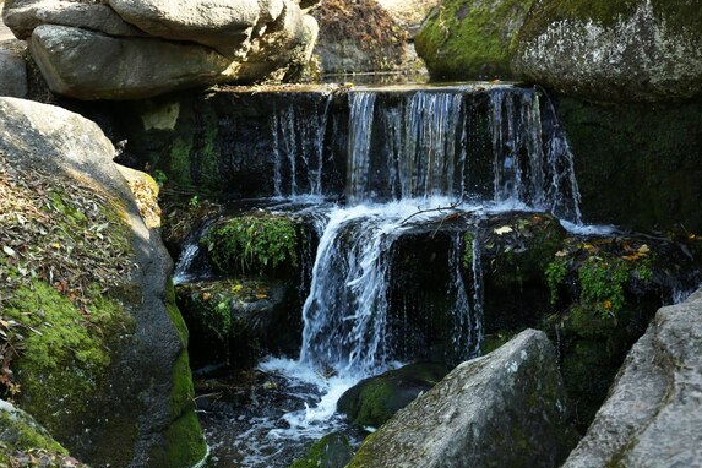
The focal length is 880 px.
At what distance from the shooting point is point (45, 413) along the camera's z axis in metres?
5.43

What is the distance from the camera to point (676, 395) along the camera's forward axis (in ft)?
10.1

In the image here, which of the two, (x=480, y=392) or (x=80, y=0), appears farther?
(x=80, y=0)

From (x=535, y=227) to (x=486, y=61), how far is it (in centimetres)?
388

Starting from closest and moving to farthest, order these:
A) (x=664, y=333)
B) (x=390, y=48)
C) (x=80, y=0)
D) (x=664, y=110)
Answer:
(x=664, y=333) → (x=664, y=110) → (x=80, y=0) → (x=390, y=48)

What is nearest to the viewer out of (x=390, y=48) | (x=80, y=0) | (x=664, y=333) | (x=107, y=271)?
(x=664, y=333)

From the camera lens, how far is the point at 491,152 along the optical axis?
29.3 feet

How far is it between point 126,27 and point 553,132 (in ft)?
14.6

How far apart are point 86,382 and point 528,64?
5127mm

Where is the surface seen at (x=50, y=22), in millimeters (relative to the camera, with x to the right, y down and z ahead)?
(-3081, -2169, 8988)

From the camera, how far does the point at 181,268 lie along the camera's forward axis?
8841 millimetres

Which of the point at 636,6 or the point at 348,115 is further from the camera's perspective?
the point at 348,115

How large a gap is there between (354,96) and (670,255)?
389cm

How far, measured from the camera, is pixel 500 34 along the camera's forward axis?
11.0 m

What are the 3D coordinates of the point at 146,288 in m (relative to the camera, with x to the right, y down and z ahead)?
(-1.51, 0.40, 6.48)

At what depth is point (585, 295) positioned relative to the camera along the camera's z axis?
7103 millimetres

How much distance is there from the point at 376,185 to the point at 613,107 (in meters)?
2.66

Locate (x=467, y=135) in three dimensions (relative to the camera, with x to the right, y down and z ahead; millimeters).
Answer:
(1185, -1004, 8972)

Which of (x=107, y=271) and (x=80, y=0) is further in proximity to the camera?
(x=80, y=0)

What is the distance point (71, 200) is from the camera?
22.2ft

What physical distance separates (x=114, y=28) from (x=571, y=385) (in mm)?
5680

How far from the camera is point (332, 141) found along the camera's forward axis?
32.9 ft

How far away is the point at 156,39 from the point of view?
30.4 feet
